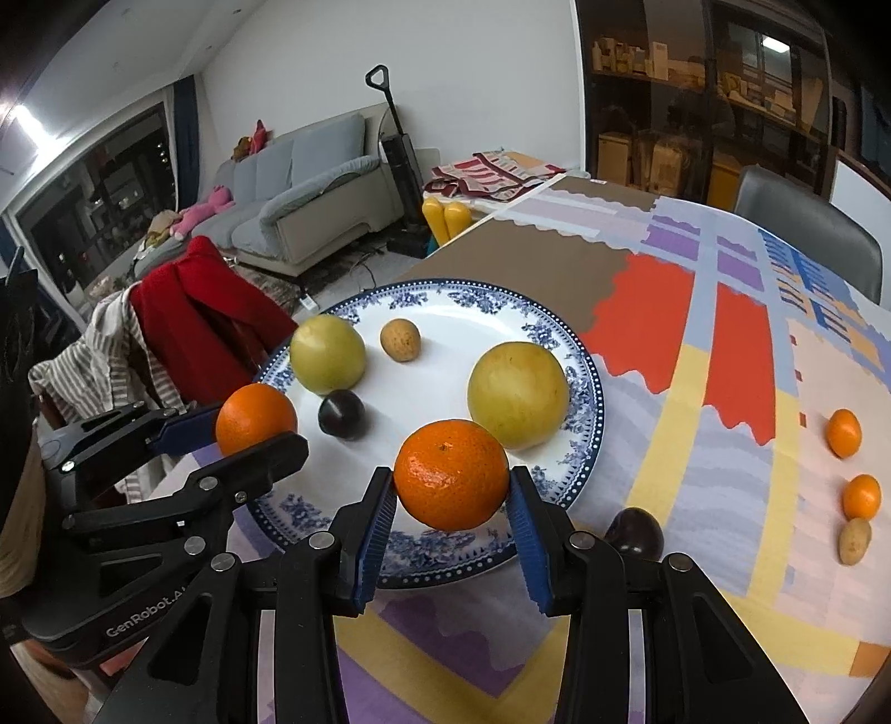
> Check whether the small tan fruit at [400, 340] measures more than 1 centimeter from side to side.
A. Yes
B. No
A. Yes
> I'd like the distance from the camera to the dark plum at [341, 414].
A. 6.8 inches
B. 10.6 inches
A. 6.8 inches
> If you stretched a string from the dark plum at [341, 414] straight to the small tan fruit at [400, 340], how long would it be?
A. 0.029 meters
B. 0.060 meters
B. 0.060 meters
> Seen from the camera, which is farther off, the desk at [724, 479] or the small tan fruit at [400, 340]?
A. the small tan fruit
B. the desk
A. the small tan fruit
